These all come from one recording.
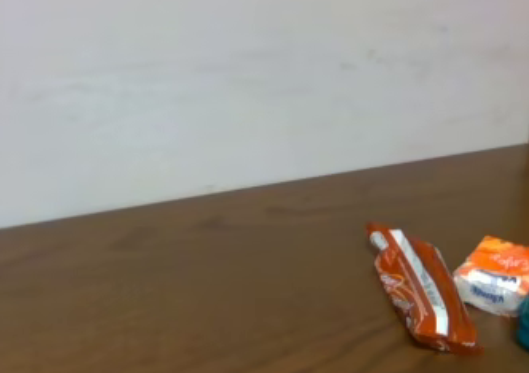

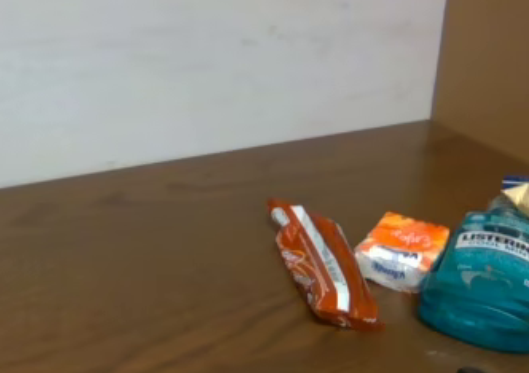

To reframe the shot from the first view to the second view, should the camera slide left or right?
right
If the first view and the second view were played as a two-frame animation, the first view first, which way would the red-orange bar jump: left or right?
left
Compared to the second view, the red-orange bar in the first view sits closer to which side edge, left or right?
right
